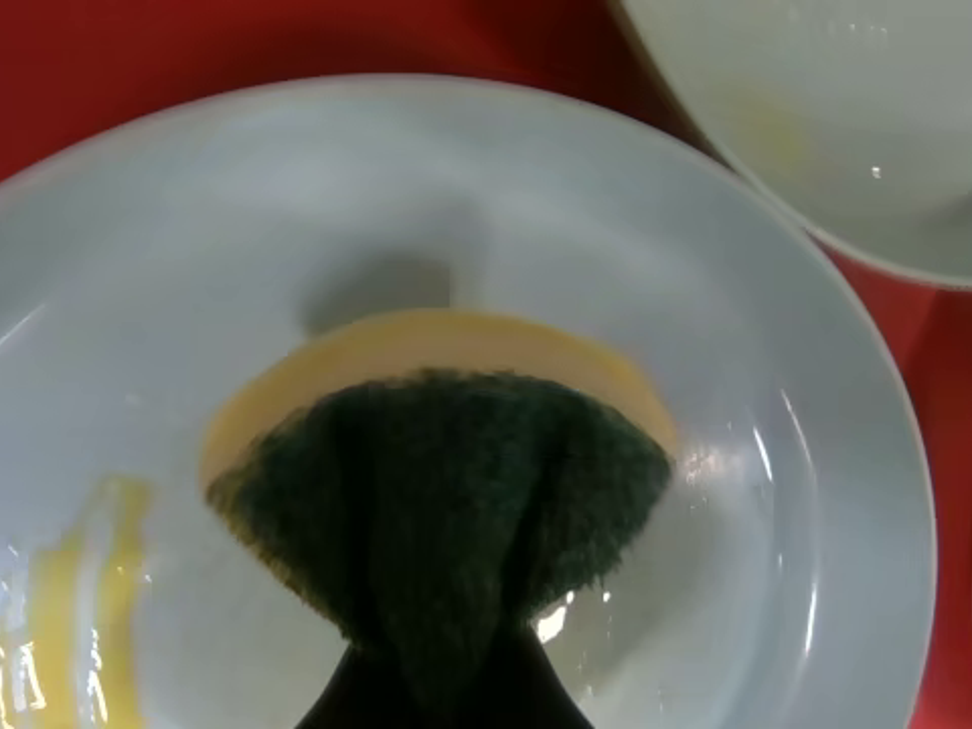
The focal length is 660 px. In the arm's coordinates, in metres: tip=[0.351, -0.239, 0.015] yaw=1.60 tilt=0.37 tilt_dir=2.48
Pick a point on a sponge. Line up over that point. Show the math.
Sponge: at (434, 484)
Going straight down, the gripper lands at: (417, 536)
Offset right in the picture ≈ -0.003 m
Offset up in the picture ≈ 0.021 m
Picture right, in the arm's axes = (cos(yaw), sin(yaw)) = (cos(1.60), sin(1.60)) = (-0.029, 1.000)
Picture up, in the arm's axes = (-sin(yaw), cos(yaw)) = (-1.000, -0.029)
Move = offset right × picture right + offset up × picture up = -0.003 × (-0.029, 1.000) + 0.021 × (-1.000, -0.029) = (-0.021, -0.004) m
Target = tip + move = (0.351, -0.239) + (-0.021, -0.004) = (0.330, -0.243) m
Length of the move = √((-0.021)² + (-0.004)²) = 0.021 m
Already lined up (within 0.02 m)? 0.021 ≥ 0.02, so no
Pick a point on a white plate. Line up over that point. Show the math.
White plate: at (25, 367)
Going straight down, the gripper lands at: (417, 536)
Offset right in the picture ≈ -0.059 m
Offset up in the picture ≈ 0.033 m
Picture right, in the arm's axes = (cos(yaw), sin(yaw)) = (cos(1.60), sin(1.60)) = (-0.029, 1.000)
Picture up, in the arm's axes = (-sin(yaw), cos(yaw)) = (-1.000, -0.029)
Move = offset right × picture right + offset up × picture up = -0.059 × (-0.029, 1.000) + 0.033 × (-1.000, -0.029) = (-0.031, -0.060) m
Target = tip + move = (0.351, -0.239) + (-0.031, -0.060) = (0.320, -0.299) m
Length of the move = √((-0.031)² + (-0.060)²) = 0.068 m
Already lined up (within 0.02 m)? 0.068 ≥ 0.02, so no
